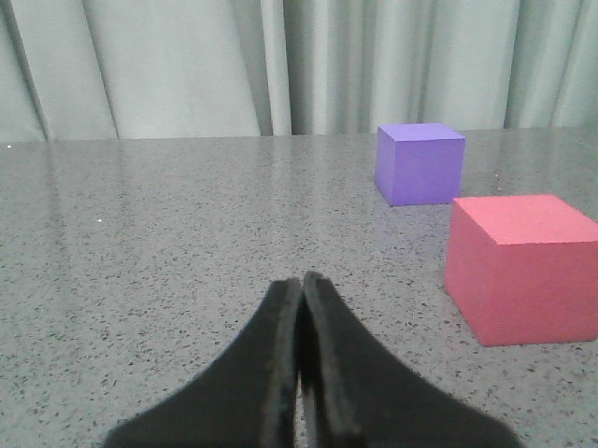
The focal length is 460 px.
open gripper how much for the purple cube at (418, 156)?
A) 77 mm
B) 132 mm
A
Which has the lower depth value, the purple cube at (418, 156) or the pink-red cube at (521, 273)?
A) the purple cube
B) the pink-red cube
B
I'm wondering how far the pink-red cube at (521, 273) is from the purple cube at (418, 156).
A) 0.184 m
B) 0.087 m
A
